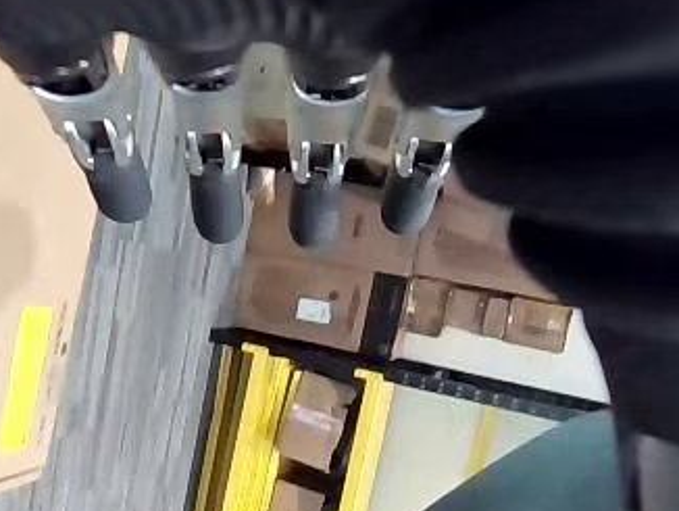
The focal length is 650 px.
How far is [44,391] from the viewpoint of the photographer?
1.593 ft

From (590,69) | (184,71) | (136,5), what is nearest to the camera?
(590,69)

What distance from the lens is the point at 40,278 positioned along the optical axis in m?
0.456

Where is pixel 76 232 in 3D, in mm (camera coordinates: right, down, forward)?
(-199, -17, 487)

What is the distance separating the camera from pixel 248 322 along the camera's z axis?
1.904 meters

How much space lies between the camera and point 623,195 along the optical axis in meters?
0.063

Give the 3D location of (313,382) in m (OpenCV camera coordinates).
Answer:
(-0.077, 0.366, 1.836)

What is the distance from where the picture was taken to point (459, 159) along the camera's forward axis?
0.083 meters

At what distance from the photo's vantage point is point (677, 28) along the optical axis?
5.3 centimetres

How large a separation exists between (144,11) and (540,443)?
152mm

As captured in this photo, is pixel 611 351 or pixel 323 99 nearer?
pixel 611 351

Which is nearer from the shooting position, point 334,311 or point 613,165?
point 613,165

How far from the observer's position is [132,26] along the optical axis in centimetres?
9.0

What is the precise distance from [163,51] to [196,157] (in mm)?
41

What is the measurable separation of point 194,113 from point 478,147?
0.087 m

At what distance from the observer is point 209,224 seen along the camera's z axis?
17.8 centimetres

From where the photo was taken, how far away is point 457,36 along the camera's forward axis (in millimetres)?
66

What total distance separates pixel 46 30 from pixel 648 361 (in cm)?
8.9

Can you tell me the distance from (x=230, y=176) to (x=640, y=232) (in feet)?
0.386

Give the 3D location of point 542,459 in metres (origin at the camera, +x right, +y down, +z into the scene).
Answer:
(0.054, 0.055, 0.171)

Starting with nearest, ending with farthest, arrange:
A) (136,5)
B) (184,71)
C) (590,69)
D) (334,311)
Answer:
(590,69) < (136,5) < (184,71) < (334,311)

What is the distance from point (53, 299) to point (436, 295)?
1.416 m

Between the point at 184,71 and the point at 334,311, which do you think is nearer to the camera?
the point at 184,71
